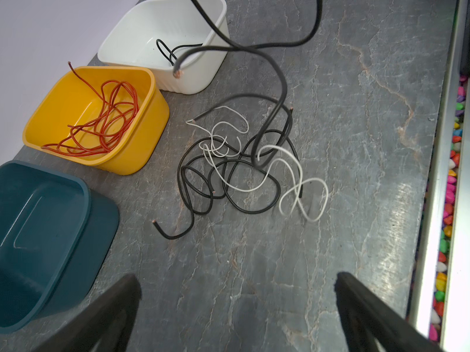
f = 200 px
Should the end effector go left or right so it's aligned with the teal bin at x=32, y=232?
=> left
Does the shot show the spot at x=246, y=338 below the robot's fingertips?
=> yes
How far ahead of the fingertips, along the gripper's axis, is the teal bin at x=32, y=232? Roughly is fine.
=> about 20 cm
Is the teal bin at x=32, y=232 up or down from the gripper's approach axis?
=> down
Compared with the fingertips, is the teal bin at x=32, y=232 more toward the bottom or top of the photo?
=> top
